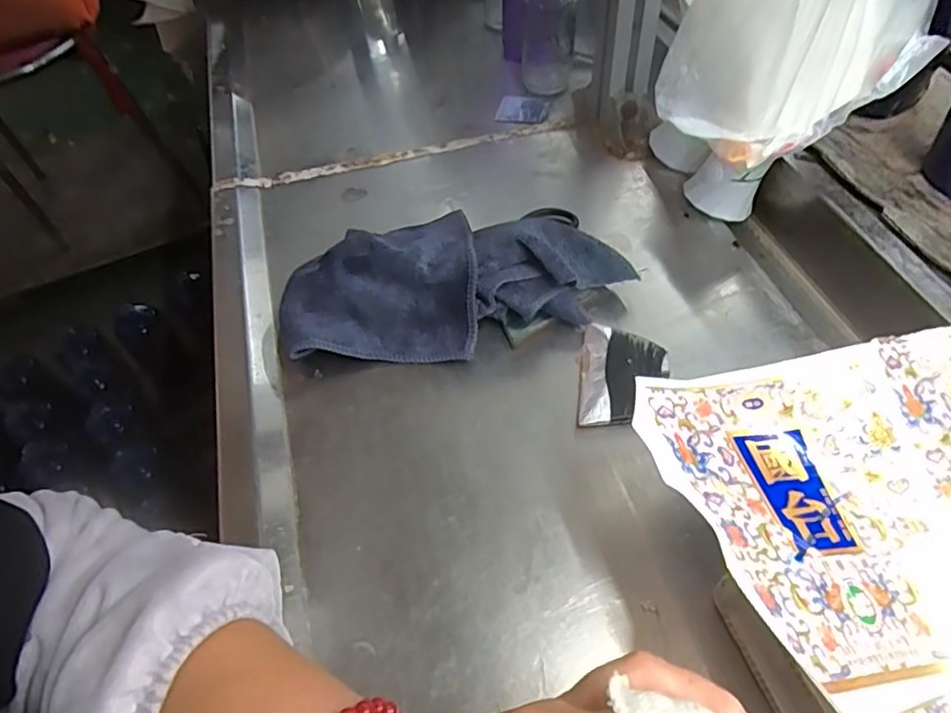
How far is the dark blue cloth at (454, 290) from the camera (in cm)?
44.8
